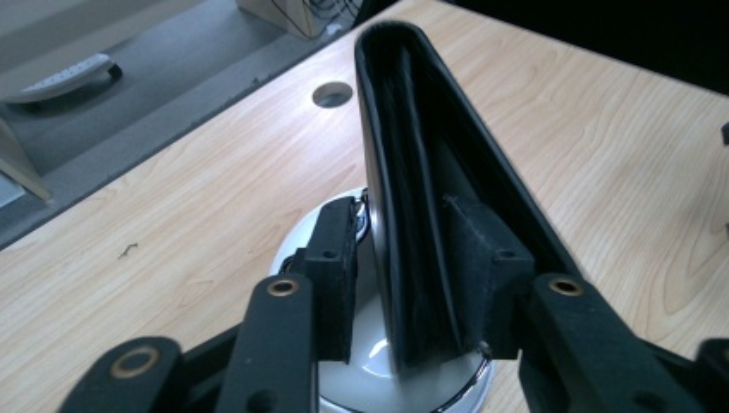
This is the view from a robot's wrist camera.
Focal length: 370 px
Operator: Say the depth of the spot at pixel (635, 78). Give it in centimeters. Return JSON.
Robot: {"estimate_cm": 41.0}
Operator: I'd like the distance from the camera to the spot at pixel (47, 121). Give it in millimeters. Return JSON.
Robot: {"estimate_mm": 1426}
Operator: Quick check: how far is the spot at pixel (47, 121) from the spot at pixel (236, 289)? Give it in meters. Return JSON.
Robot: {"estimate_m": 1.630}
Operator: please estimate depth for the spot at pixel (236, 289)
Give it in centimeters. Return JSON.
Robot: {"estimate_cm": 30.9}
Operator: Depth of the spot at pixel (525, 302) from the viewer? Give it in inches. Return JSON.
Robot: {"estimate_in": 2.8}
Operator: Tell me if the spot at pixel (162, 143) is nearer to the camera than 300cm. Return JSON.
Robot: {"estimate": true}
